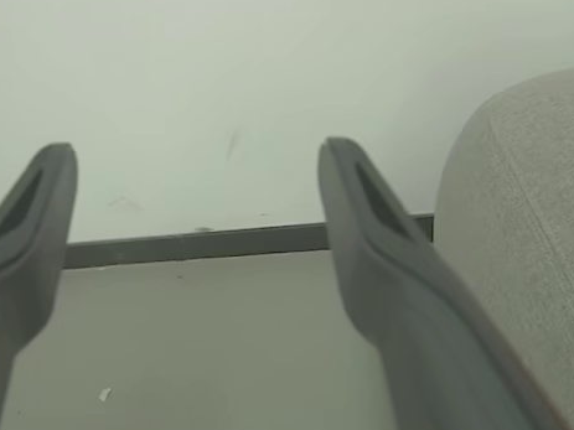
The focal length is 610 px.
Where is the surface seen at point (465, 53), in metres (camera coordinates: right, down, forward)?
(0.197, -0.182, 0.722)

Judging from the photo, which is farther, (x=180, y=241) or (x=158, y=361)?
(x=180, y=241)

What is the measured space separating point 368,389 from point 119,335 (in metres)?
0.320

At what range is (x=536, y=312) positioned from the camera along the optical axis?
0.376 meters

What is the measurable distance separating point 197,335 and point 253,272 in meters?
0.129

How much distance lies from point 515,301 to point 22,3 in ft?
1.981

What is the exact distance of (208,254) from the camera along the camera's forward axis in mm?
911

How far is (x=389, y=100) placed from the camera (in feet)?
2.491

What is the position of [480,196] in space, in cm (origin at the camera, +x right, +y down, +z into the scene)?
(13.4, -1.5, 47.3)

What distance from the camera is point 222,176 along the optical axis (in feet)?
2.723

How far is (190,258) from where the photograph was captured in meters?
0.919

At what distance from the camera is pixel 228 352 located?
2.549ft

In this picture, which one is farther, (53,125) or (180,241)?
(180,241)

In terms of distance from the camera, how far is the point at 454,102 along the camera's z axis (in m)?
0.761

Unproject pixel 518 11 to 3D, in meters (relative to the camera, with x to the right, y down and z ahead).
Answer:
(0.245, -0.219, 0.692)

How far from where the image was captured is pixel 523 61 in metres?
0.728

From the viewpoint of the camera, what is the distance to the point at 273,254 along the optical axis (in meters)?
0.909

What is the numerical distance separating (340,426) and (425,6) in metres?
0.454

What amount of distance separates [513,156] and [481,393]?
0.408 m
